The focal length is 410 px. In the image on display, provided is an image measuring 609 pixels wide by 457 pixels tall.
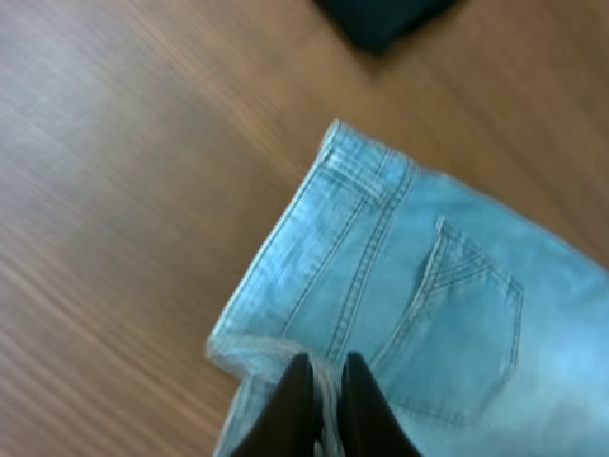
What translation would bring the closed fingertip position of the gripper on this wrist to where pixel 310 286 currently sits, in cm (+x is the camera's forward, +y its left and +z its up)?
(16.8, 0.1, -0.3)

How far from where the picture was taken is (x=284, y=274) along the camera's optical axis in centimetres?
25.8

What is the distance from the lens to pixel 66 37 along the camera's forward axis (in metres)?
0.230

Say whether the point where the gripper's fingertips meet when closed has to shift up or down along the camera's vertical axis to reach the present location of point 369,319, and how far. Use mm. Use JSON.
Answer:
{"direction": "down", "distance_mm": 26}

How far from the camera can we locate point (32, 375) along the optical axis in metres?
0.216

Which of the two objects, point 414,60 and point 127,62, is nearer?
point 127,62

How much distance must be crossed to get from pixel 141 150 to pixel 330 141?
0.114 metres

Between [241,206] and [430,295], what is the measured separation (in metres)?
0.144

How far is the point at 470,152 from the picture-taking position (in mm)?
314

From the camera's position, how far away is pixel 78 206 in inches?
8.93

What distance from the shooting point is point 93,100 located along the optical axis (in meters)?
0.232

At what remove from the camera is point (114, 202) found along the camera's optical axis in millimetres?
232

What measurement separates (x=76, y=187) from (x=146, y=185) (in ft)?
0.113

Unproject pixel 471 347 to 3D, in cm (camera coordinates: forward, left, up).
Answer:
(29.5, -12.3, -8.7)

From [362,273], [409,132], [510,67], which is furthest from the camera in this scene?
[510,67]

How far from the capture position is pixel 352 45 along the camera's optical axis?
11.26 inches

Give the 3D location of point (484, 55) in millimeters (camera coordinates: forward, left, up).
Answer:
(325, -146, 141)

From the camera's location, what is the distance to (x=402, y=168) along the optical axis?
0.963 feet

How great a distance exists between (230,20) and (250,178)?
9.9 centimetres

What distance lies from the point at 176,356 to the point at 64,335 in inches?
2.27

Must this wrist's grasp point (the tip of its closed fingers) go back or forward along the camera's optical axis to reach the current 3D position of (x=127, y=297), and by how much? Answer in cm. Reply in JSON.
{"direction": "forward", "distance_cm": 13.6}

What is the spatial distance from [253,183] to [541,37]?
29.2 cm

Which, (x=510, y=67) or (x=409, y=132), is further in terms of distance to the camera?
(x=510, y=67)

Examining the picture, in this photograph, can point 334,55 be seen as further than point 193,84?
Yes

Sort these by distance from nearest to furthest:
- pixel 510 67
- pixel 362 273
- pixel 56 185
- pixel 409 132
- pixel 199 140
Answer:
pixel 56 185
pixel 199 140
pixel 362 273
pixel 409 132
pixel 510 67

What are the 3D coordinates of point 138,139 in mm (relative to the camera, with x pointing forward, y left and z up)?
(239, 93, 51)

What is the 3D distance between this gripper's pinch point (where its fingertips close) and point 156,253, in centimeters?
16.9
